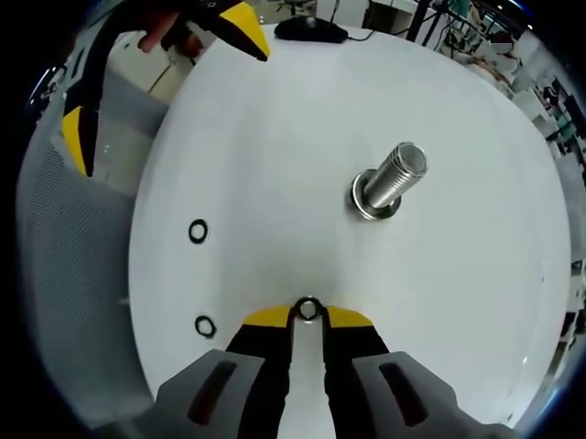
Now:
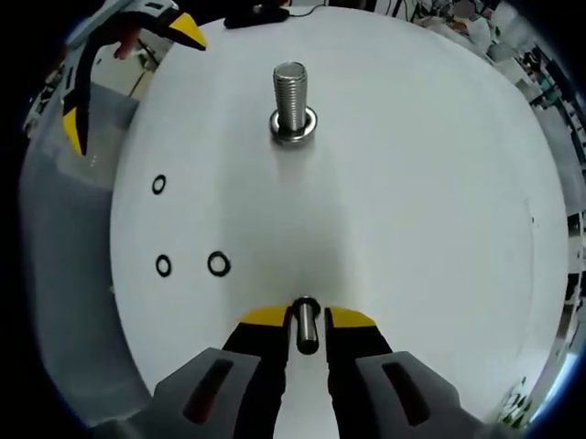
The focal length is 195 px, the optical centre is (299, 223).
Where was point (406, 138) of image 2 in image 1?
[464, 215]
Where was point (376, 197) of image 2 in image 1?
[434, 279]
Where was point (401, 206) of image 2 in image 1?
[451, 287]
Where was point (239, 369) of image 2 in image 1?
on the gripper
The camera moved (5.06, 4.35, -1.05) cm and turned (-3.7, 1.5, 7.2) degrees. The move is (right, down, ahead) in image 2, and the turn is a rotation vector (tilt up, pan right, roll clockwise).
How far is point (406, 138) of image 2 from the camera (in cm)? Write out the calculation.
In image 1: (464, 215)
Lens distortion: too large to triangulate
Depth by eye: about 14.7 cm
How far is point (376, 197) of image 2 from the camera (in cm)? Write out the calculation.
In image 1: (434, 279)
Lens distortion: too large to triangulate
Depth by eye: about 13.9 cm
